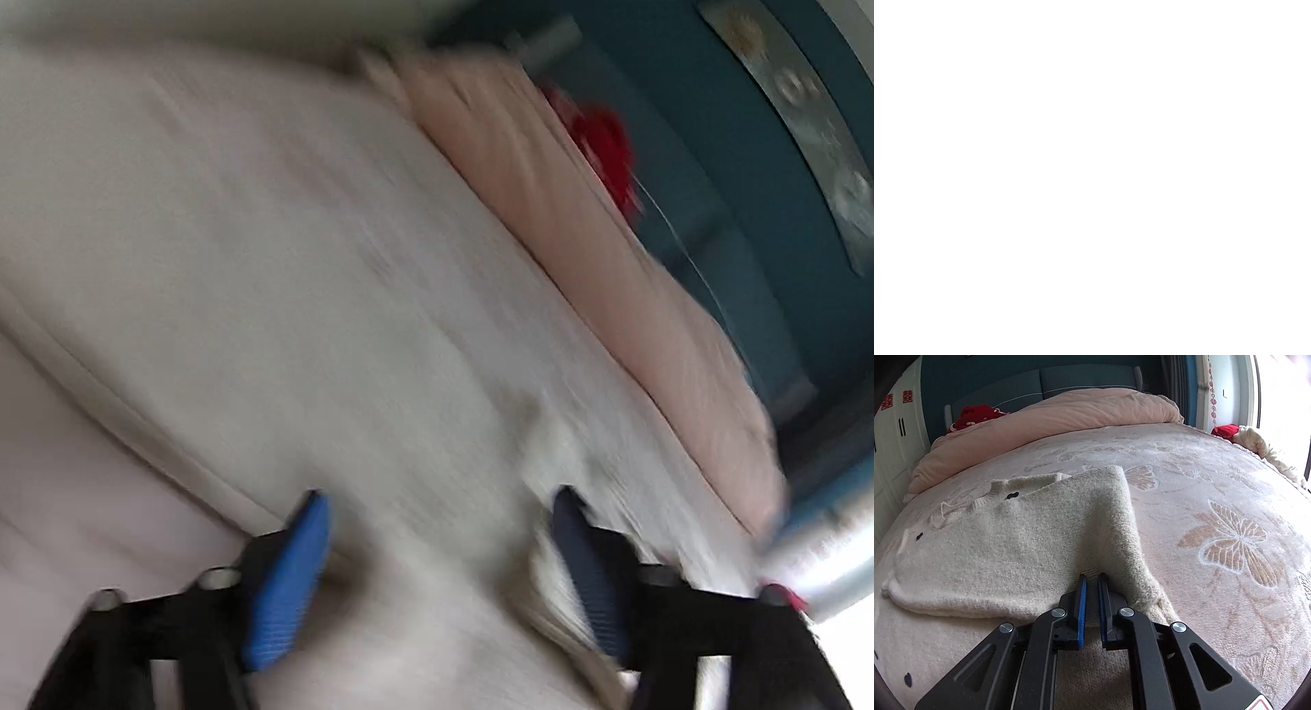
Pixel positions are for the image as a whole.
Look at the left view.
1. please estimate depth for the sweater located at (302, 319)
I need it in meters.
0.201m
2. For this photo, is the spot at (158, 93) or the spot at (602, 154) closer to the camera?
the spot at (158, 93)
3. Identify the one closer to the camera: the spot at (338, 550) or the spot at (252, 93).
the spot at (338, 550)
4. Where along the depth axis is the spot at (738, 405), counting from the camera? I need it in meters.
1.093m
